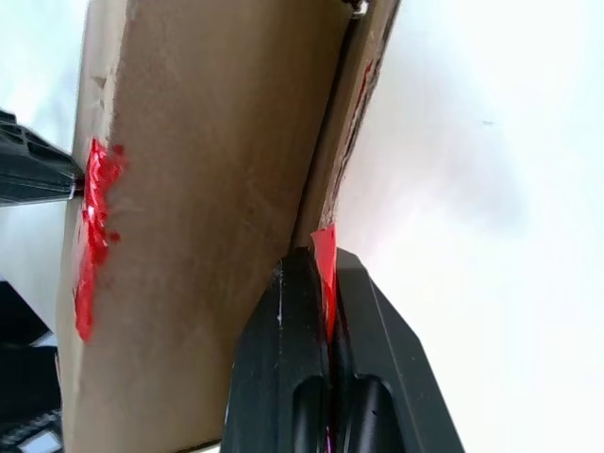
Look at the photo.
The red strip seen at (323,260) and the point at (245,218) sit about 3 centimeters from each other.
From the lens, the point at (181,293) is about 9 centimeters away.
Along the camera's viewing axis, the red strip seen at (323,260) is 7 centimeters out.
